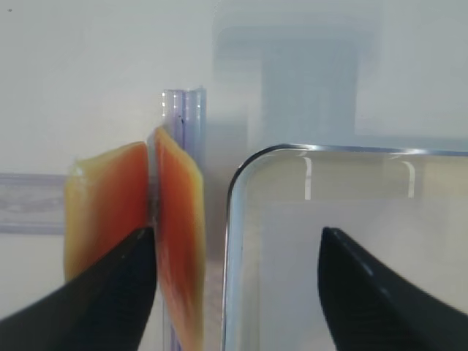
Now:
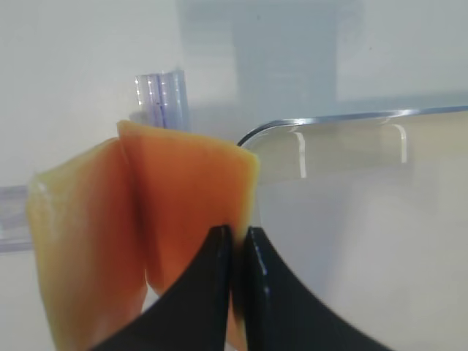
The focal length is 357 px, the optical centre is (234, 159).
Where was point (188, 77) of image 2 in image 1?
[210, 96]
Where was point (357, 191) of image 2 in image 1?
[361, 222]
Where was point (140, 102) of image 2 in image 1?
[164, 114]
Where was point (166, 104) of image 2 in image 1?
[187, 119]
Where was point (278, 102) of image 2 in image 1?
[291, 127]
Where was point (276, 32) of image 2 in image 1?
[295, 63]
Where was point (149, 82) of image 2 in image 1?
[174, 96]
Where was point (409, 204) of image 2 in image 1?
[412, 241]
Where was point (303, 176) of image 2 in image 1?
[307, 199]
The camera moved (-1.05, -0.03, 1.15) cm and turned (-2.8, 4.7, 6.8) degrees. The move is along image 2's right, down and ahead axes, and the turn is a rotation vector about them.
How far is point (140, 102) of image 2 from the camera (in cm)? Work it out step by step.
Same point in image 1: (164, 114)
Lens distortion: small
With the camera's turn undone = (164, 114) rotated by (2.8, -4.7, -6.8) degrees = (126, 106)
Parallax in x = 126 − 140 = -14 px
Pixels from centre = 126 − 234 = -108 px
Depth = (focal length × move right − pixels from centre × move ahead) ÷ parallax = (357 × (-1.05) − (-108) × 1.15) ÷ (-14) = (-374.85 − (-124.2)) ÷ (-14) = -250.65 ÷ (-14) = 17.9 cm
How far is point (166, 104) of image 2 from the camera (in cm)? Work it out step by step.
Same point in image 1: (187, 119)
Lens distortion: small
With the camera's turn undone = (187, 119) rotated by (2.8, -4.7, -6.8) degrees = (151, 108)
Parallax in x = 151 − 166 = -15 px
Pixels from centre = 151 − 234 = -83 px
Depth = (focal length × move right − pixels from centre × move ahead) ÷ parallax = (357 × (-1.05) − (-83) × 1.15) ÷ (-15) = (-374.85 − (-95.45)) ÷ (-15) = -279.4 ÷ (-15) = 18.6 cm
